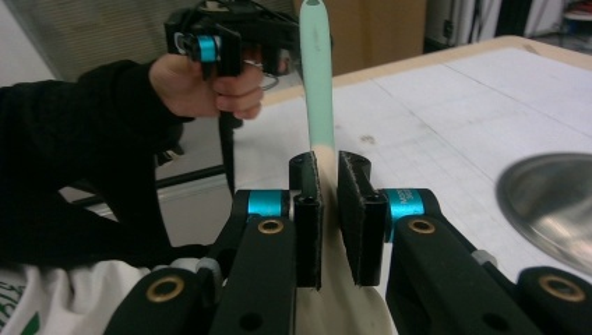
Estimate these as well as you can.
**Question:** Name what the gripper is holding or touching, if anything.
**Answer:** a utensil with a mint-green handle

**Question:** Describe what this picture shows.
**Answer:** A black gripper with blue bands holds a long pale utensil with a mint-green handle over a white table, while a person in dark clothing grips a similar black device and a round metal item sits to the right.

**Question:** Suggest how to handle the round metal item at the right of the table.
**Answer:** grip it by the rim

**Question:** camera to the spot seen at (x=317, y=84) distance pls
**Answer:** 14.1 centimetres

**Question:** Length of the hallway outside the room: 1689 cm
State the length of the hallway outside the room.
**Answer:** 1689 cm

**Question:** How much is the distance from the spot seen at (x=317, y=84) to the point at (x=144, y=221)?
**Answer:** 43.0 centimetres

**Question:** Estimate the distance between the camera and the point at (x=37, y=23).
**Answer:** 201.4 centimetres

